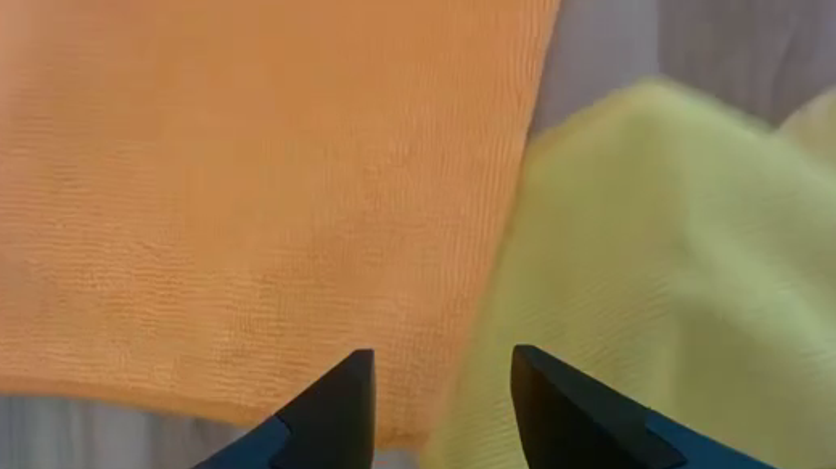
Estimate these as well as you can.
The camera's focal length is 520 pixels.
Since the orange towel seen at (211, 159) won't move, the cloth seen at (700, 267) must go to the left in the image to meet it.
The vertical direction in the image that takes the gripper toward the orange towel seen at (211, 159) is up.
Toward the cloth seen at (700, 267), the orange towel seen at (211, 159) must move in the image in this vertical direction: down.
